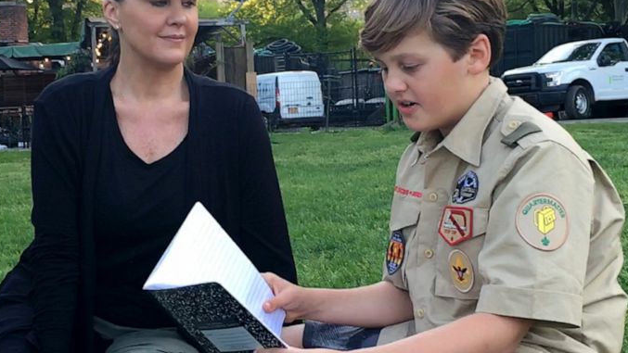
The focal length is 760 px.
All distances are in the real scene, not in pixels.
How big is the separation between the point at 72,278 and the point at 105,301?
18 cm

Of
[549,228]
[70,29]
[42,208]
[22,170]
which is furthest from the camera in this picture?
[70,29]

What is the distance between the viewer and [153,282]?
150 cm

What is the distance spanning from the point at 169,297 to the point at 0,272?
3.65 m

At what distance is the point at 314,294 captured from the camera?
7.29 feet

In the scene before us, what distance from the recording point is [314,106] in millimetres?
20161

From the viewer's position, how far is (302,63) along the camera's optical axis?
2299 cm

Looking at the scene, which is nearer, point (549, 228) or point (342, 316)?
point (549, 228)

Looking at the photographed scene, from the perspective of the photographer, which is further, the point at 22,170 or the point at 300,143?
the point at 300,143

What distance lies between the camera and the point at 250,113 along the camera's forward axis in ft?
8.27

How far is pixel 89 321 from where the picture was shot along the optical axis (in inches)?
90.7

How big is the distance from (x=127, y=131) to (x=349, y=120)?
1815cm

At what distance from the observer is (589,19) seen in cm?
3067

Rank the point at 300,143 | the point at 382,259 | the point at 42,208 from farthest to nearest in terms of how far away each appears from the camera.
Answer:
the point at 300,143
the point at 382,259
the point at 42,208

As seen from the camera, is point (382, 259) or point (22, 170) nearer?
point (382, 259)

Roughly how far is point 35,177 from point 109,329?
1.76 ft

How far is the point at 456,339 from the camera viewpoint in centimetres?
166

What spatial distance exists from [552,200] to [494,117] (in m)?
0.31

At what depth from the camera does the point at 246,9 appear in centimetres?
3386

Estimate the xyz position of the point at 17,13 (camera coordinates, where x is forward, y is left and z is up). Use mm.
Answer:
(26030, 10366, 5703)

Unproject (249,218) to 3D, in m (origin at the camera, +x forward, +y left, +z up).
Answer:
(2.49, 0.21, -0.14)

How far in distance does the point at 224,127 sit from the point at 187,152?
0.16m

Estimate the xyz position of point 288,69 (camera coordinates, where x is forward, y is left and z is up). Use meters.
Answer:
(23.42, 0.78, 3.29)
